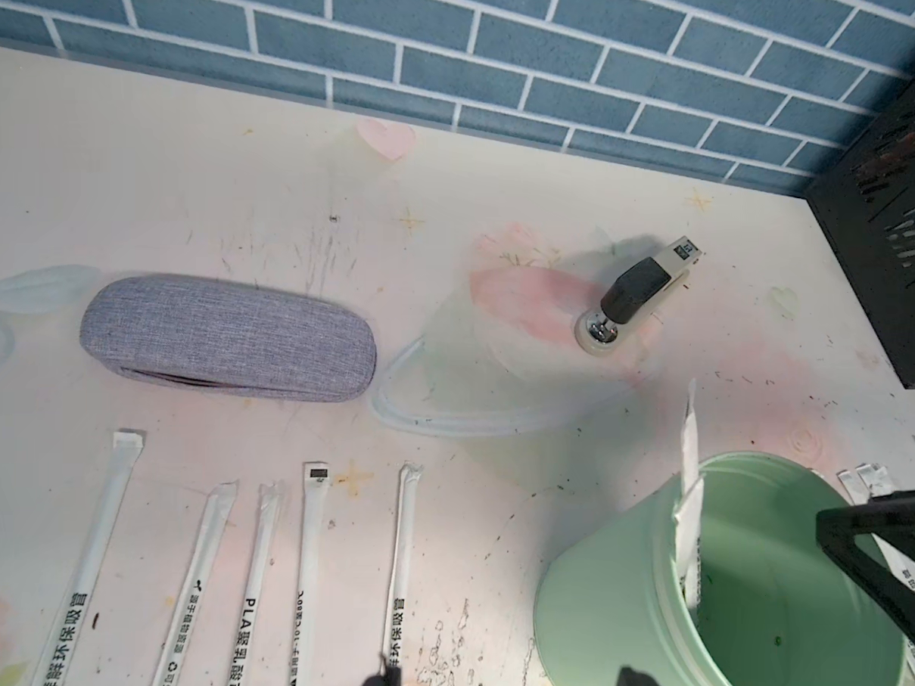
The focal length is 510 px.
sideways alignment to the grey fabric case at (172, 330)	left: 0.19 meters
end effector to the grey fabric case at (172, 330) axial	0.21 meters
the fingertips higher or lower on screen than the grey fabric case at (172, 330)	lower
